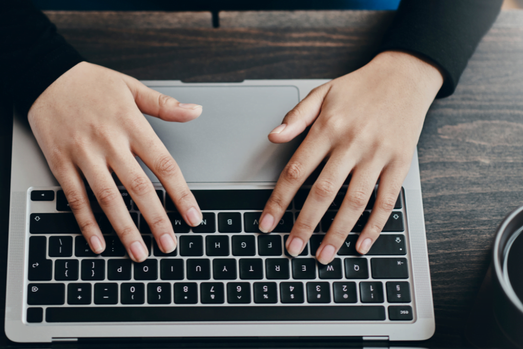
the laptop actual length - 300 millimetres
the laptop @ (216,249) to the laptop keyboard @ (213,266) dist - 12 millimetres
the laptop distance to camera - 309 millimetres
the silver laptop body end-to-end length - 308 millimetres
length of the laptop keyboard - 274 millimetres
